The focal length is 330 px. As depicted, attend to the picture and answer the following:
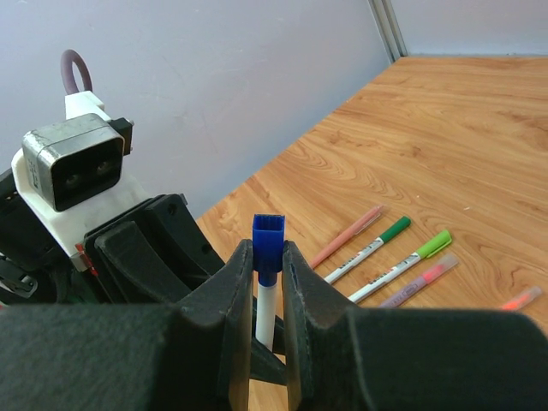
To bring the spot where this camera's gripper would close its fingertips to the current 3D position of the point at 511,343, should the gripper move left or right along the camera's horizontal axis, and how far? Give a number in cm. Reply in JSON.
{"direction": "right", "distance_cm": 3.0}

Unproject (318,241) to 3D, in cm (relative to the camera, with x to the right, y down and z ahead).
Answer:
(6.6, 5.3, 47.3)

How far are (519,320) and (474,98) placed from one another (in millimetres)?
592

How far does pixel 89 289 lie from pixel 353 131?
1.820ft

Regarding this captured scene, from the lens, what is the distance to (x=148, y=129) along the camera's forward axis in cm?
67.4

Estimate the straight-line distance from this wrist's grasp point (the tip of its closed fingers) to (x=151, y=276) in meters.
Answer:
0.066

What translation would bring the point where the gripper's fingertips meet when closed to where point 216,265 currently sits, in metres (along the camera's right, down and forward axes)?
(-0.027, 0.018, 0.052)

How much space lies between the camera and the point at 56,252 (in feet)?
0.749

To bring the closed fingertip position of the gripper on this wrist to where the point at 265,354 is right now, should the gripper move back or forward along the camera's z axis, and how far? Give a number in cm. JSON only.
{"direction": "forward", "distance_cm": 2.1}

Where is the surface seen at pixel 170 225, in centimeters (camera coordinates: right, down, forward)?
(-5.9, 1.3, 19.6)

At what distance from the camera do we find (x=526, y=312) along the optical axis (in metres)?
0.277

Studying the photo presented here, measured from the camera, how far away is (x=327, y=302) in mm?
81

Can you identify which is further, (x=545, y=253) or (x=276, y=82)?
(x=276, y=82)

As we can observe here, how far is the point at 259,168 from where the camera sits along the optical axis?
0.794 m

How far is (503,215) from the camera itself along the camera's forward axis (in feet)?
1.148

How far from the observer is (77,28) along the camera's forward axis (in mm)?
570

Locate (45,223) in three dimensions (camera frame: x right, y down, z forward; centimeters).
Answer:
(-12.2, 1.1, 17.8)

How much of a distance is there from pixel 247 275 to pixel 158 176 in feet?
2.176

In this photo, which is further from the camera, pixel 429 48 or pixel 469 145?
pixel 429 48

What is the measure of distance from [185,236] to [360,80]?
735 millimetres

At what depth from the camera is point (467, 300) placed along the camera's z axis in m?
0.309

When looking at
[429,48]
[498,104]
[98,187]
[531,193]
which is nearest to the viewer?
[98,187]

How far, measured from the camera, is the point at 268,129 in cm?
76.7

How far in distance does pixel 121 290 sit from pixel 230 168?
0.604 m

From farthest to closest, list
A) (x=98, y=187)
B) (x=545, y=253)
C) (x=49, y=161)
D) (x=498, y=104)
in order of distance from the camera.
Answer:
(x=498, y=104) > (x=545, y=253) > (x=98, y=187) > (x=49, y=161)

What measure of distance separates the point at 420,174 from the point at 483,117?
12.9 cm

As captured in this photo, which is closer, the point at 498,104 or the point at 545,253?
the point at 545,253
